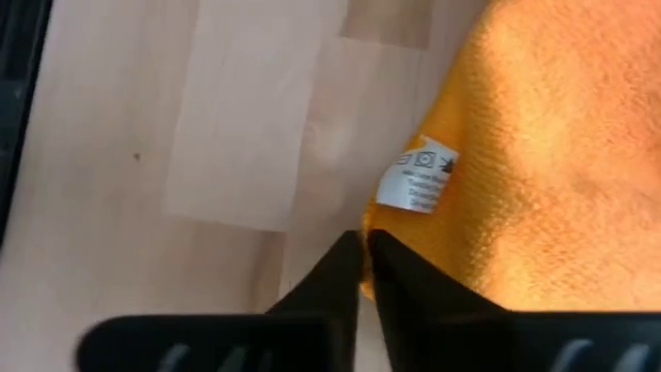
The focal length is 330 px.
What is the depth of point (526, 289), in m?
0.100
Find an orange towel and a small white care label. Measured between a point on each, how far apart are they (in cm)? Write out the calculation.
Orange towel: at (540, 230), depth ≈ 10.1 cm
Small white care label: at (414, 181), depth ≈ 10.2 cm
Offset across the image ≈ 4.1 cm
Depth offset = 10.2 - 10.1 = 0.1 cm
Straight-line distance = √(offset across the image² + depth offset²) = √(4.1² + 0.1²) = 4.1 cm
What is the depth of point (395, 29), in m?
0.113
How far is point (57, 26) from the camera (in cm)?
11.3
